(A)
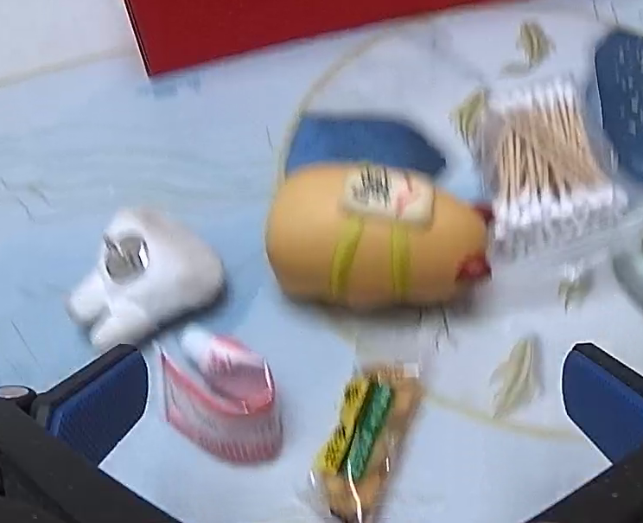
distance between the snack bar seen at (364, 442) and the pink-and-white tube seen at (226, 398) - 4.8cm
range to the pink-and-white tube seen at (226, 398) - 20.8cm
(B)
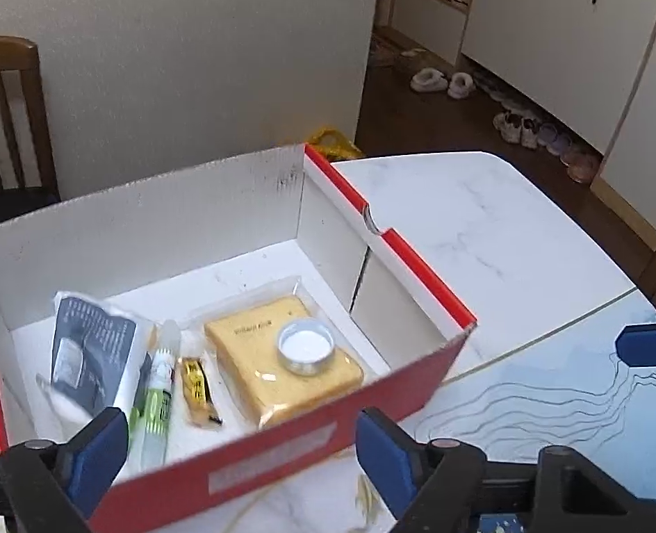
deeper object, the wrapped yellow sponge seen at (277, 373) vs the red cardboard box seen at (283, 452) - the wrapped yellow sponge
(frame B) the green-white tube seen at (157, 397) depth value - 33.9cm
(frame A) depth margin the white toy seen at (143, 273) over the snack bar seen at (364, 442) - 3.3cm
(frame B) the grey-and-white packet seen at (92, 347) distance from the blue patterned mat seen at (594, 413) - 41.8cm
